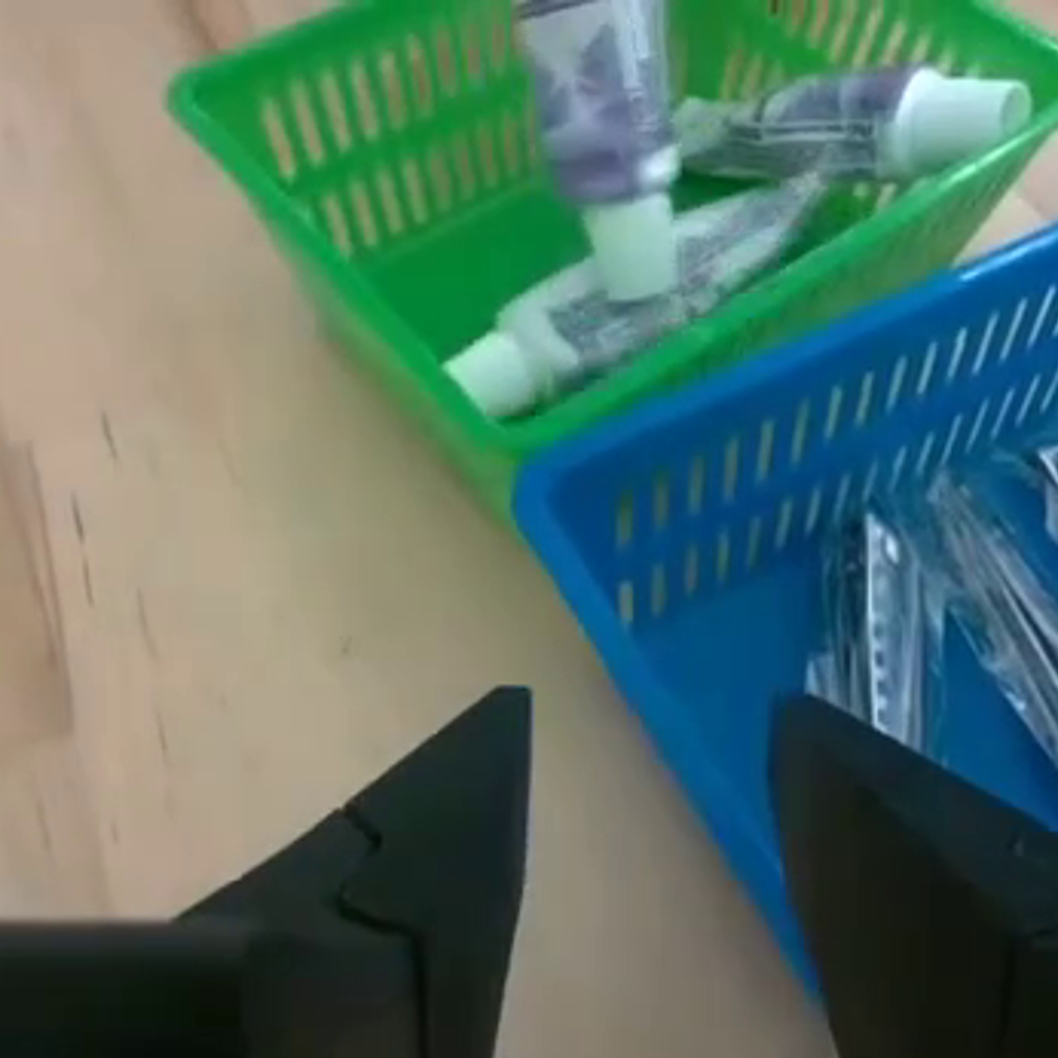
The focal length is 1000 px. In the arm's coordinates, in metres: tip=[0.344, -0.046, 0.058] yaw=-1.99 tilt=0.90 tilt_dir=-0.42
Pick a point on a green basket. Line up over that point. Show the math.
Green basket: pixel (362, 117)
Going straight down, the gripper lands at: (661, 775)
Offset right in the picture ≈ -0.058 m
Offset up in the picture ≈ 0.156 m
Picture right, in the arm's axes = (cos(yaw), sin(yaw)) = (cos(-1.99), sin(-1.99)) = (-0.407, -0.913)
Picture up, in the arm's axes = (-sin(yaw), cos(yaw)) = (0.913, -0.407)
Move = offset right * picture right + offset up * picture up = -0.058 * (-0.407, -0.913) + 0.156 * (0.913, -0.407) = (0.166, -0.011) m
Goal = tip + move = (0.344, -0.046) + (0.166, -0.011) = (0.510, -0.057) m
Distance to move = sqrt(0.166^2 + (-0.011)^2) = 0.166 m
Lined up to begin with (within 0.02 m)? 0.166 >= 0.02, so no
